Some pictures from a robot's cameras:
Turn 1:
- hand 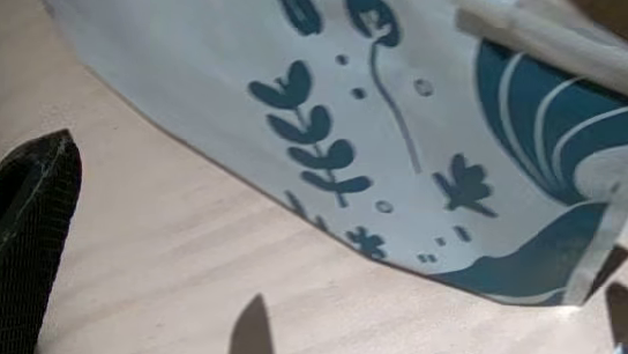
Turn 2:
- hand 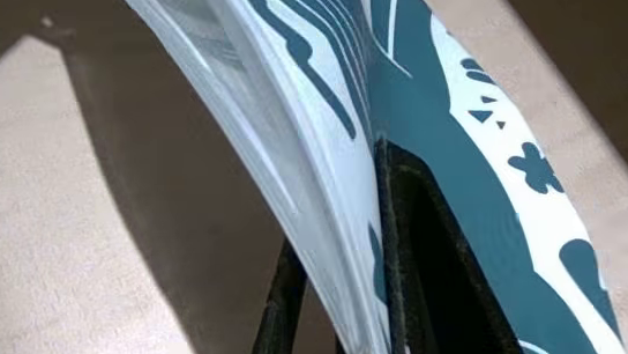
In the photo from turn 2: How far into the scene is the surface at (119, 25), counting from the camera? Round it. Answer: 23 centimetres
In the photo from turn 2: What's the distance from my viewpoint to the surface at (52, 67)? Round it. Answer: 22 centimetres
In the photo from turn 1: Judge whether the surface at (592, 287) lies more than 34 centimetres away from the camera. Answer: No
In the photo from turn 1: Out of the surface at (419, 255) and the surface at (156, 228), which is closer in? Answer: The surface at (419, 255)
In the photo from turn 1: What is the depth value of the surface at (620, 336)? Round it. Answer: 19 centimetres
